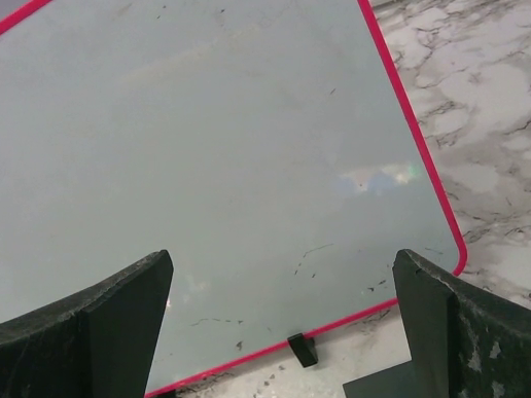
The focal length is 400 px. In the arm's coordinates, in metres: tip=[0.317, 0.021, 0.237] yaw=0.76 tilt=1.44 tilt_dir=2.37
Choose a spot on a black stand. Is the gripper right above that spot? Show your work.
Black stand: at (304, 348)
Spot straight below the gripper: (388, 367)
Error right in the picture ~ -0.061 m
Error up in the picture ~ 0.015 m
Picture right, in the arm's axes = (cos(yaw), sin(yaw)) = (cos(0.76), sin(0.76)) = (0.725, 0.689)
Picture up, in the arm's axes = (-sin(yaw), cos(yaw)) = (-0.689, 0.725)
Move = error right * picture right + error up * picture up = -0.061 * (0.725, 0.689) + 0.015 * (-0.689, 0.725) = (-0.055, -0.031) m
New position = tip + move = (0.317, 0.021) + (-0.055, -0.031) = (0.262, -0.010) m
Distance to move = sqrt((-0.055)**2 + (-0.031)**2) = 0.063 m
Lined up (within 0.02 m)? 0.063 >= 0.02, so no
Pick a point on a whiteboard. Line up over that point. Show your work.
Whiteboard: at (198, 108)
Spot straight below the gripper: (388, 367)
Error right in the picture ~ -0.067 m
Error up in the picture ~ 0.126 m
Picture right, in the arm's axes = (cos(yaw), sin(yaw)) = (cos(0.76), sin(0.76)) = (0.725, 0.689)
Picture up, in the arm's axes = (-sin(yaw), cos(yaw)) = (-0.689, 0.725)
Move = error right * picture right + error up * picture up = -0.067 * (0.725, 0.689) + 0.126 * (-0.689, 0.725) = (-0.135, 0.045) m
New position = tip + move = (0.317, 0.021) + (-0.135, 0.045) = (0.182, 0.066) m
Distance to move = sqrt((-0.135)**2 + 0.045**2) = 0.142 m
Already lined up (within 0.02 m)? 0.142 >= 0.02, so no
